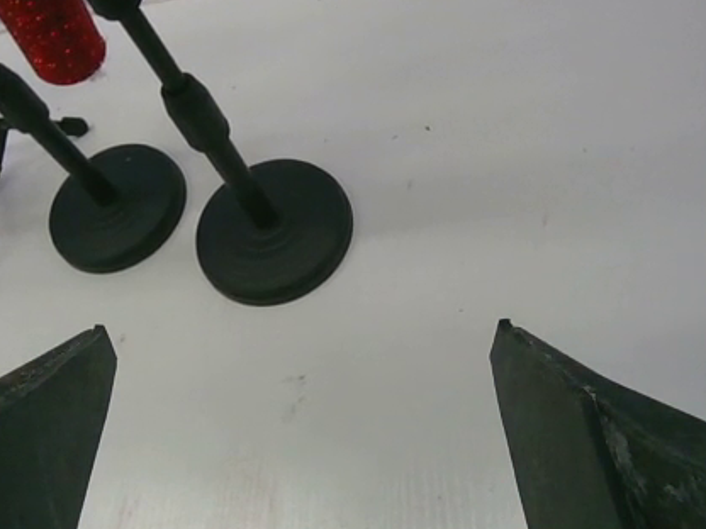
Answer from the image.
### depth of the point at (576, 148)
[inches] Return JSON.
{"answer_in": 17.1}

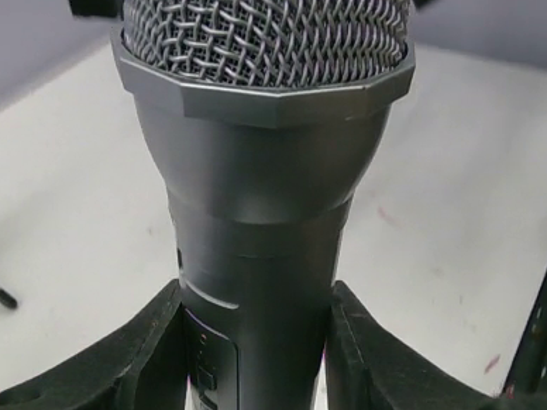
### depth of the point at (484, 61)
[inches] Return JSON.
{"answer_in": 29.8}

